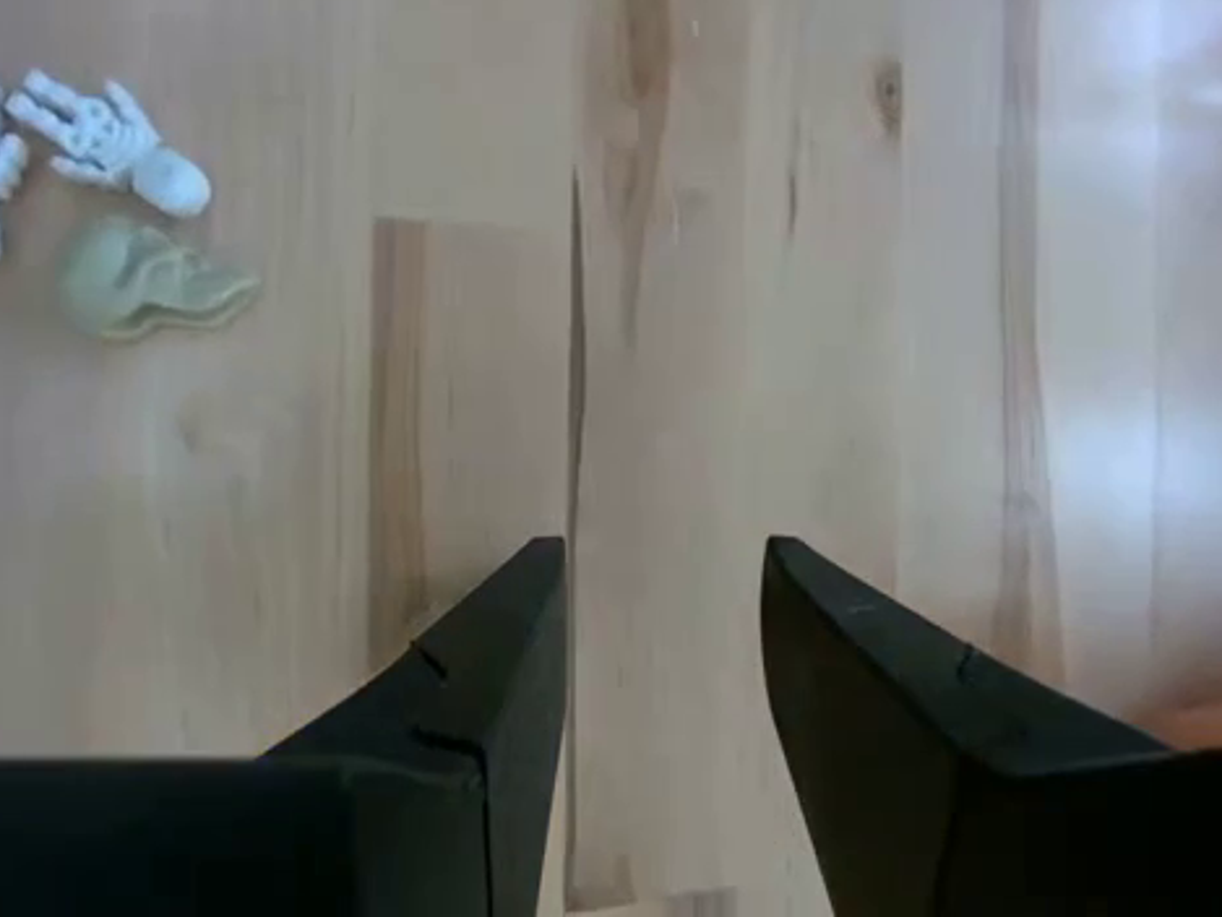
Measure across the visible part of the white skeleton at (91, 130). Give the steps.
Physical size ≈ 3.3 cm
Opposite edges: (37, 70), (163, 209)
Size in pixels = √((163 − 37)² + (209 − 70)²) = 188 px
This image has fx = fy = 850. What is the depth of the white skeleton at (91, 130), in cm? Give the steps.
Distance = focal length × physical size / size in pixels = 850 × 3.3 / 188 = 14.9 cm
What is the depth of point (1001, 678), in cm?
7.0
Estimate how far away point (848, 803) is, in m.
0.080
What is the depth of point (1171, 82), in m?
0.245
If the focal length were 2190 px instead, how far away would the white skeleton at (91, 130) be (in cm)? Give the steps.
Distance = focal length × physical size / size in pixels = 2190 × 3.3 / 188 = 38.4 cm
